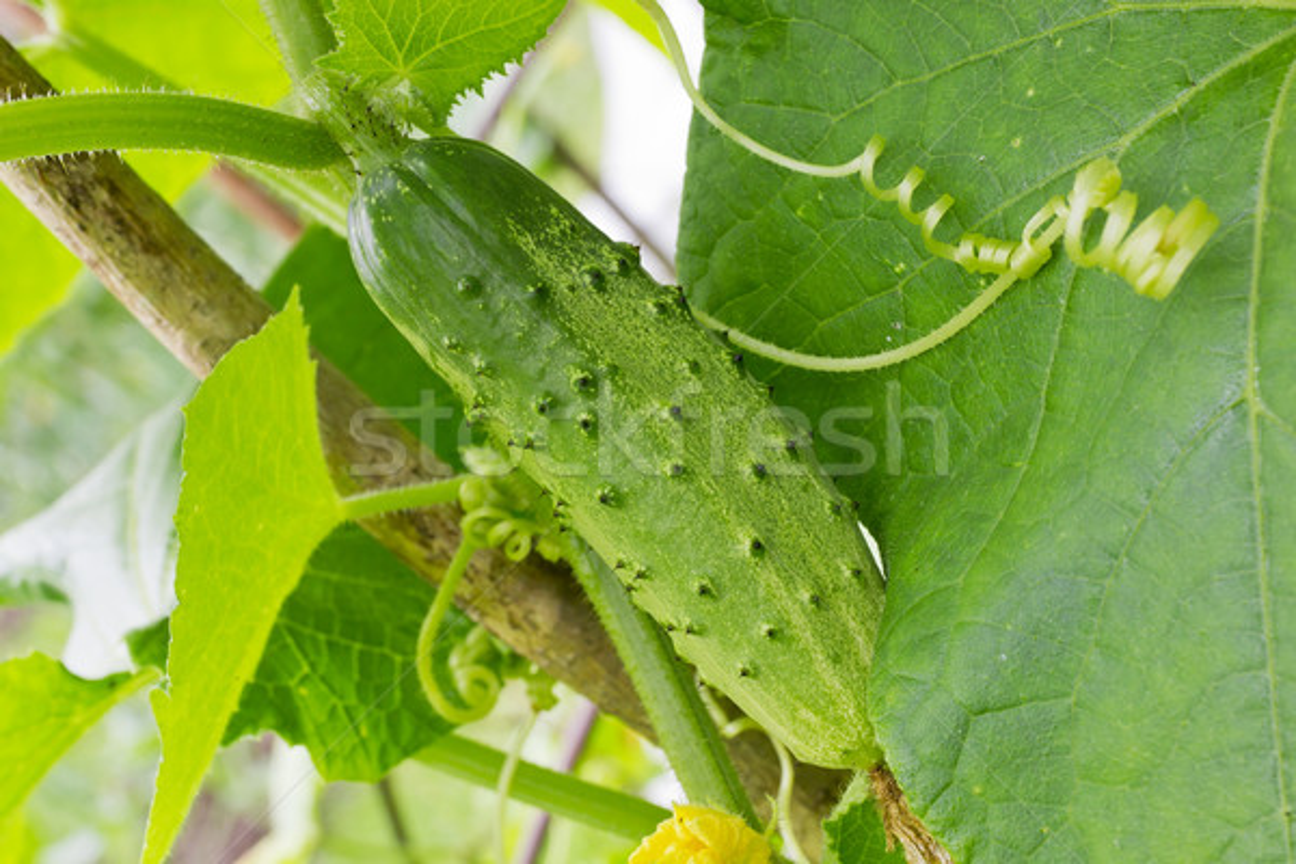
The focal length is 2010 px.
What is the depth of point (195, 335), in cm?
29.6
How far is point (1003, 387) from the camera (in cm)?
25.4
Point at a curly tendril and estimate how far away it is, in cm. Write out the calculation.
Location: (482, 528)
Edges: (448, 718), (506, 463)
Span in the image = √((506 - 448)² + (718 - 463)²) = 262 px
True span ≈ 3.7 cm
Depth = focal length × true span / span in the image = 2010 × 3.7 / 262 = 28.4 cm
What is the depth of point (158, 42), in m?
0.383
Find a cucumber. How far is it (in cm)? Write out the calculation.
Location: (631, 433)
Edges: (398, 160), (878, 757)
Span in the image = √((878 - 398)² + (757 - 160)²) = 766 px
True span ≈ 9.7 cm
Depth = focal length × true span / span in the image = 2010 × 9.7 / 766 = 25.5 cm
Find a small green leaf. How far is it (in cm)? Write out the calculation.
Location: (346, 664)
Edges: (331, 778), (363, 532)
Span in the image = √((363 - 331)² + (778 - 532)²) = 248 px
True span ≈ 4.0 cm
Depth = focal length × true span / span in the image = 2010 × 4.0 / 248 = 32.4 cm
